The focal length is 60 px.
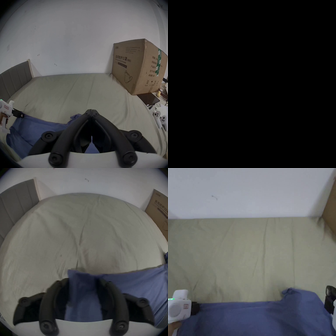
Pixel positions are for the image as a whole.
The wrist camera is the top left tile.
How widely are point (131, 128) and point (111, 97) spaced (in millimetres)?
276

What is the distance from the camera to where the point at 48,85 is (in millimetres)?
654

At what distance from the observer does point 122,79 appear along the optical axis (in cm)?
61.3

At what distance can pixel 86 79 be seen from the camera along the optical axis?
2.496 ft

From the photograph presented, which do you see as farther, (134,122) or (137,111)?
(137,111)

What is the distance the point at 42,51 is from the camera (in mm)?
820

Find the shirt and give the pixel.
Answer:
[34,124]

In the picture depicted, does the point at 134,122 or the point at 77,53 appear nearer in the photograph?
the point at 134,122

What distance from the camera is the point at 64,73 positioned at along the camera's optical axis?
100.1cm

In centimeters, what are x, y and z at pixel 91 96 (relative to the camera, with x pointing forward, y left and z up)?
(47.2, -5.4, -9.5)

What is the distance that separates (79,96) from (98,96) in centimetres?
14.3

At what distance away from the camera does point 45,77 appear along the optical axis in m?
0.933

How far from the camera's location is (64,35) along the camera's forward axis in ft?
2.333

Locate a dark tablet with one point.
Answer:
[148,99]

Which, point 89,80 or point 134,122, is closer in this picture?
point 134,122

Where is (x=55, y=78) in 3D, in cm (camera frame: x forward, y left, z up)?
(83.1, 40.8, 7.3)

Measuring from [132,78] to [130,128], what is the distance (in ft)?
1.373

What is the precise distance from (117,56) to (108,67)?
27.5cm

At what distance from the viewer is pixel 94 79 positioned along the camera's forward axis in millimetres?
739
